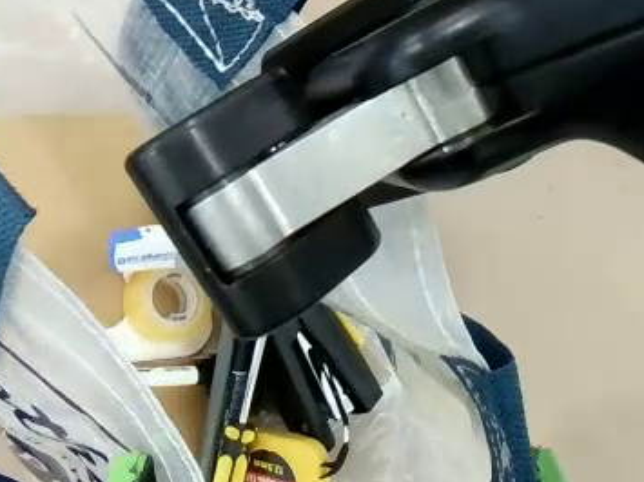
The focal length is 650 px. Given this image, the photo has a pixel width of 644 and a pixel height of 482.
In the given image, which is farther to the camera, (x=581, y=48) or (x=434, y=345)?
(x=434, y=345)

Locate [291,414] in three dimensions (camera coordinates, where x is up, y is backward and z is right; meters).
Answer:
(-0.093, -0.345, -0.017)

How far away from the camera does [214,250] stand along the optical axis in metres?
0.078

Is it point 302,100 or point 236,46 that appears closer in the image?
point 302,100

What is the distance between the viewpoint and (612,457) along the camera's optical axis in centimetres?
47.8

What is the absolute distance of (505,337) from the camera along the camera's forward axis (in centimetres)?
46.1

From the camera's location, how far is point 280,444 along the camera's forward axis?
1.099 feet

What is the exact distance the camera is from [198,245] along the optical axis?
78 millimetres

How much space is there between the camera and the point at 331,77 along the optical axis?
82mm

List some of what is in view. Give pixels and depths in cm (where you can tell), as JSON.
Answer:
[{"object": "yellow tape measure", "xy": [274, 481], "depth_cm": 33.5}, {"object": "clear tape roll", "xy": [165, 310]}]

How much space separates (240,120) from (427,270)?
5.7 centimetres

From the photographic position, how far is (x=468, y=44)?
71 mm

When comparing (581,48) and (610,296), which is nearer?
(581,48)

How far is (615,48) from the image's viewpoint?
6.2 cm

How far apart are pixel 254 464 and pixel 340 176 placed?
0.289 metres

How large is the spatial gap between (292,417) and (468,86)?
29.6 centimetres

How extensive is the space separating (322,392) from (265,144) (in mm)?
287

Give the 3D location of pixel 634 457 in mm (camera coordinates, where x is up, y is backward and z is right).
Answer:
(-181, -486, 262)
